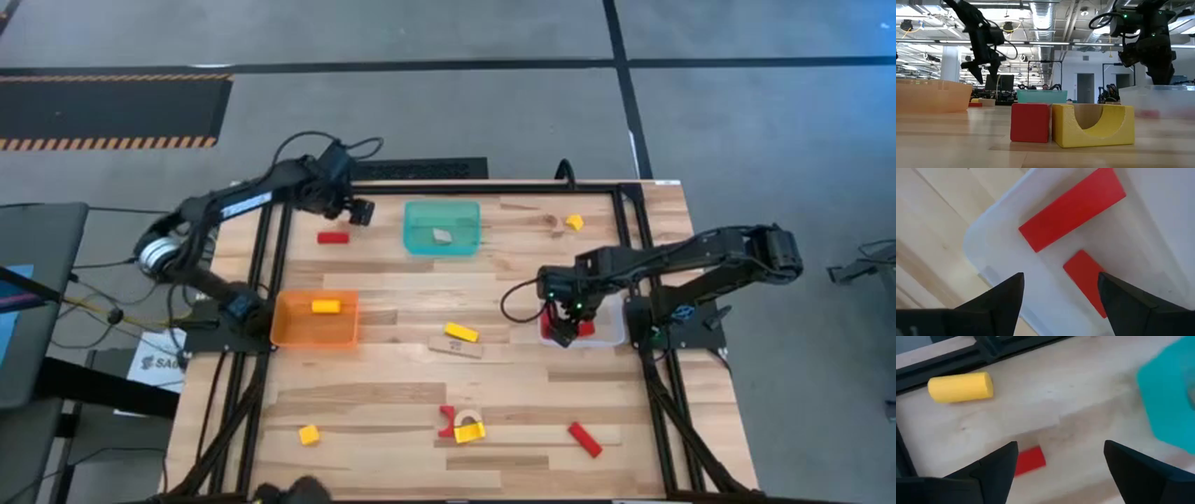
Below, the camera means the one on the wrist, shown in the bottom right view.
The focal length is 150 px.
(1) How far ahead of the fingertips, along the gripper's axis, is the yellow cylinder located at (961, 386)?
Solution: Approx. 71 mm.
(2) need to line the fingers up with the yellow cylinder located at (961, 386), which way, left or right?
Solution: It's left for the yellow cylinder located at (961, 386).
